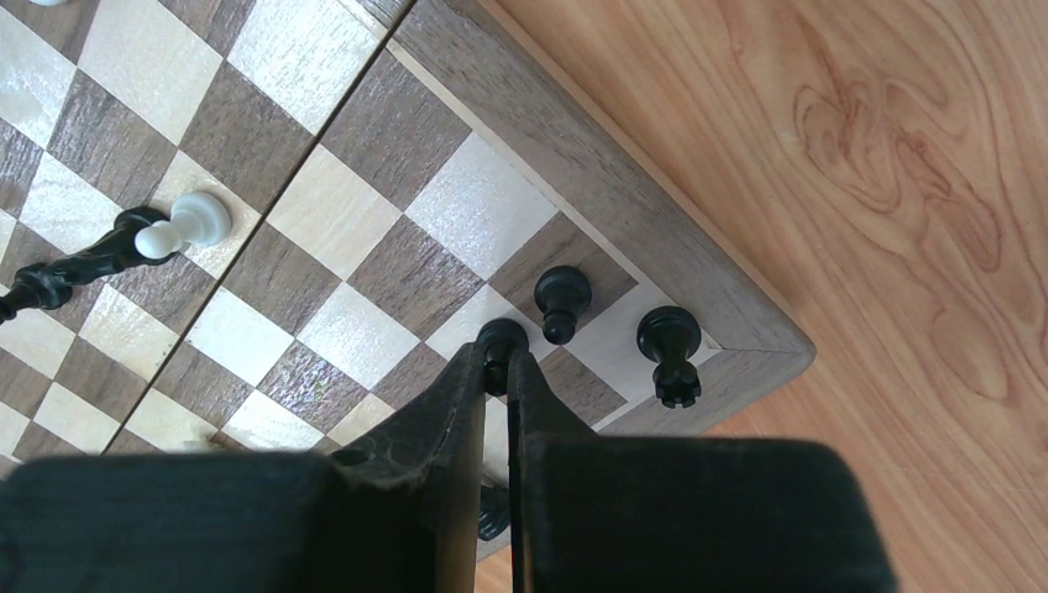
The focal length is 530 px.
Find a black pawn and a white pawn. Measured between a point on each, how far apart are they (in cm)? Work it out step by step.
Black pawn: at (561, 289), depth ≈ 14.2 cm
White pawn: at (198, 227), depth ≈ 14.6 cm
Offset across the image ≈ 10.2 cm
Depth offset = 14.6 - 14.2 = 0.4 cm
Straight-line distance = √(offset across the image² + depth offset²) = √(10.2² + 0.4²) = 10.2 cm
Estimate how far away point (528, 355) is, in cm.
13.4
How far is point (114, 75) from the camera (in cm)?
13.6
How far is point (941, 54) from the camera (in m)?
0.131
